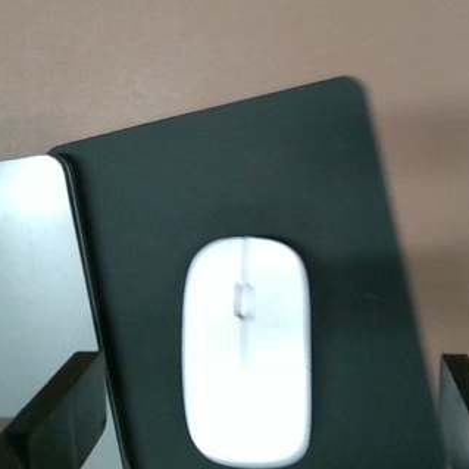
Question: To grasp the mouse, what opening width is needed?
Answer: 6.2 centimetres

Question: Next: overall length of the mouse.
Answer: 11.2 centimetres

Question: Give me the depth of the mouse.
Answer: 26.7 centimetres

